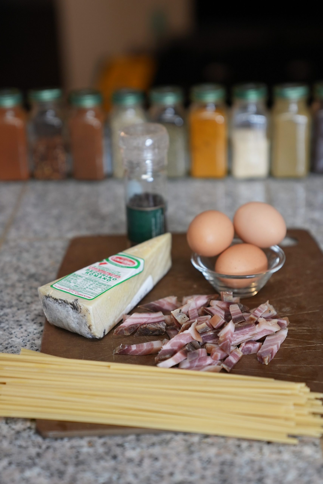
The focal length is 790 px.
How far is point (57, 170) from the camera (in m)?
1.128
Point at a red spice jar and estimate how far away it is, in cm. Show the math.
Location: (86, 134)
Edge pixels: (85, 89), (88, 179)
Apparent size = sqrt((88 - 85)**2 + (179 - 89)**2) = 90 px
True size ~ 12.1 cm
Depth = focal length * true size / apparent size = 790 * 12.1 / 90 = 106.2 cm
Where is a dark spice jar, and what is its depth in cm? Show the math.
Location: (145, 179)
Edge pixels: (144, 123), (145, 240)
Apparent size = sqrt((145 - 144)**2 + (240 - 123)**2) = 117 px
True size ~ 12.4 cm
Depth = focal length * true size / apparent size = 790 * 12.4 / 117 = 83.7 cm
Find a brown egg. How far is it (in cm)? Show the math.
Location: (259, 224)
Edge pixels: (234, 214), (285, 235)
Apparent size = sqrt((285 - 234)**2 + (235 - 214)**2) = 55 px
True size ~ 5.4 cm
Depth = focal length * true size / apparent size = 790 * 5.4 / 55 = 77.6 cm
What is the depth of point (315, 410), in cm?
61.9
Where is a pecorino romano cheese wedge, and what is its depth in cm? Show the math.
Location: (106, 288)
Edge pixels: (49, 321), (169, 251)
Apparent size = sqrt((169 - 49)**2 + (321 - 251)**2) = 139 px
True size ~ 12.8 cm
Depth = focal length * true size / apparent size = 790 * 12.8 / 139 = 72.7 cm
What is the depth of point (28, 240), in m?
0.945
